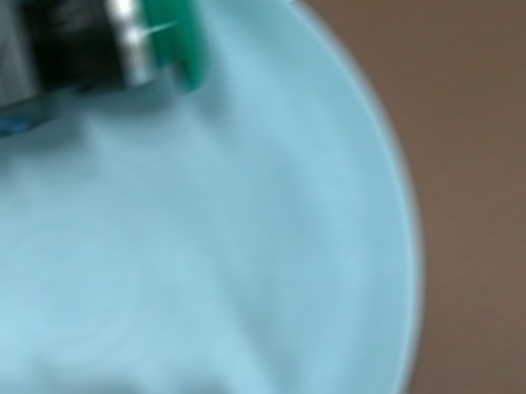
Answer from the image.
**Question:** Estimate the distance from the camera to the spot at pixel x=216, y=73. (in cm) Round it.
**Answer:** 19 cm

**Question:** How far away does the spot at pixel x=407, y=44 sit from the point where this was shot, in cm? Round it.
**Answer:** 21 cm

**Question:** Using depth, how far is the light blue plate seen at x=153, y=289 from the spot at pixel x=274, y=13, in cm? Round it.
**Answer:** 8 cm

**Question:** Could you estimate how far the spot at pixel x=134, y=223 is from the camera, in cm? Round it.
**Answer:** 19 cm

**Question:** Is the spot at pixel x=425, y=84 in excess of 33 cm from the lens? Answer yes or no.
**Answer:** no

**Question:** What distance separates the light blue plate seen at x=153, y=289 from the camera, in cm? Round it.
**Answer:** 19 cm

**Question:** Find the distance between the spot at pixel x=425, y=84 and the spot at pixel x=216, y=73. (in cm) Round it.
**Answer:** 6 cm

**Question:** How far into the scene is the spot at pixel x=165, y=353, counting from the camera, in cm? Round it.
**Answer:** 19 cm

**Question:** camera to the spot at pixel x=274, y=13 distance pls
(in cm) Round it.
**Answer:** 18 cm

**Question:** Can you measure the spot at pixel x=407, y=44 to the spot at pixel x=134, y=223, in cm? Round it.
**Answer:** 9 cm

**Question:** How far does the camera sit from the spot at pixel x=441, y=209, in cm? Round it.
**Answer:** 21 cm

